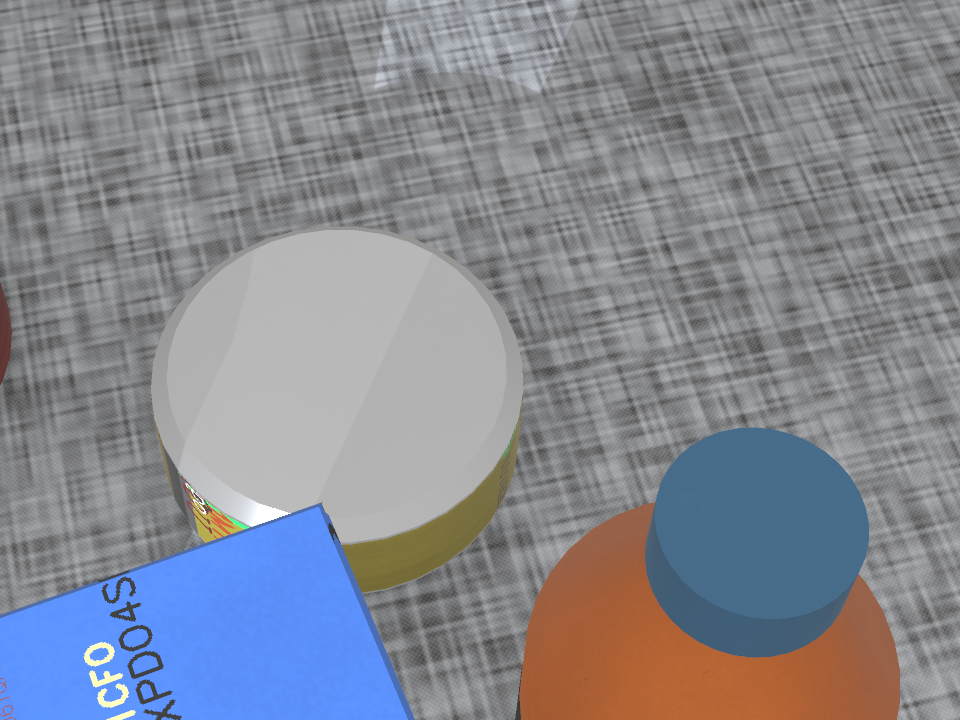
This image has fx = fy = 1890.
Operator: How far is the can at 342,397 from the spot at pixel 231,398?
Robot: 1.0 inches
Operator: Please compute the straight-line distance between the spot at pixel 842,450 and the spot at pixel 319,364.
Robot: 5.2 inches
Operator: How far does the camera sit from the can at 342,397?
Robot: 16.7 inches
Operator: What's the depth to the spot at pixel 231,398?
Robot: 16.7 inches
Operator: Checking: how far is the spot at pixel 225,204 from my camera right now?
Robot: 19.5 inches
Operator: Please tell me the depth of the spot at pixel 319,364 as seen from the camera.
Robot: 16.9 inches
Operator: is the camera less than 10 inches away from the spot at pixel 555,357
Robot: no
